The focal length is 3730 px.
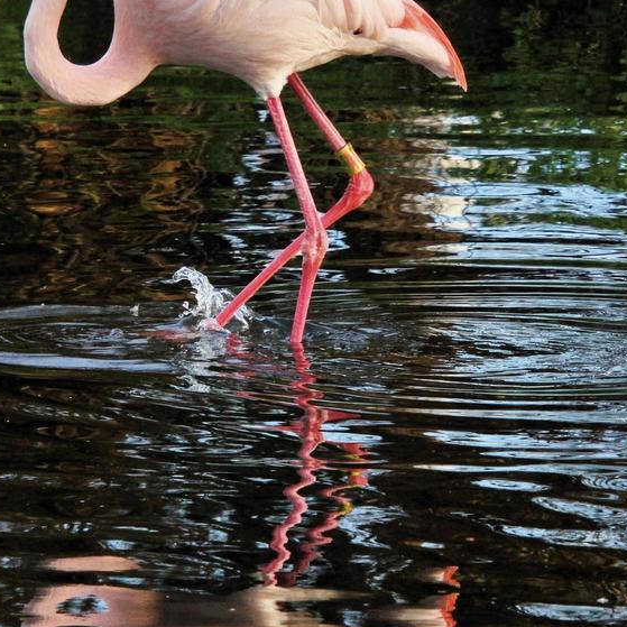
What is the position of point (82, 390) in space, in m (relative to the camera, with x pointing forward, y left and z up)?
(9.39, 0.58, -0.19)

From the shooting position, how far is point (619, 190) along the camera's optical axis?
14.0 metres

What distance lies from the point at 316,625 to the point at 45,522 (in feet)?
3.97

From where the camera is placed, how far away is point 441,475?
8.06 meters

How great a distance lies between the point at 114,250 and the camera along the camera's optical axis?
40.7ft

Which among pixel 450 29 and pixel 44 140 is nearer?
pixel 44 140

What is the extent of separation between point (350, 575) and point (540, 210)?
6481 mm

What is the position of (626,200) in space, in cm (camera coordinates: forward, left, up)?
(1367, -115, 42)

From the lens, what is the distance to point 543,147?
50.8 feet

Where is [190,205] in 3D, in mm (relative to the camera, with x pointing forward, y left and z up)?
(13723, 454, 396)

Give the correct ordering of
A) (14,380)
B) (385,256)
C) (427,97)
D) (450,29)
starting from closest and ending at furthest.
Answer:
(14,380) → (385,256) → (427,97) → (450,29)

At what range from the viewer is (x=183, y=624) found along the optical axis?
21.2ft

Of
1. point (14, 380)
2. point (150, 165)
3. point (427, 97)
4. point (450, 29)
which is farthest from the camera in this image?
point (450, 29)

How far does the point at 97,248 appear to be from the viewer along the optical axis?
40.9ft

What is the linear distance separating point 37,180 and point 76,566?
7582 millimetres

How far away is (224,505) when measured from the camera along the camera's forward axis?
25.4ft

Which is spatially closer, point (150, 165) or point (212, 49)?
point (212, 49)

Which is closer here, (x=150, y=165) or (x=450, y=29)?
(x=150, y=165)

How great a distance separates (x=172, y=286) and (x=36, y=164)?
3.73 m

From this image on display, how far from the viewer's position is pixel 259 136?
53.8 ft

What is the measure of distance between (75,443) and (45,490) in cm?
65

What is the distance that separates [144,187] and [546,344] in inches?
170

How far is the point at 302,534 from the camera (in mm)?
7423
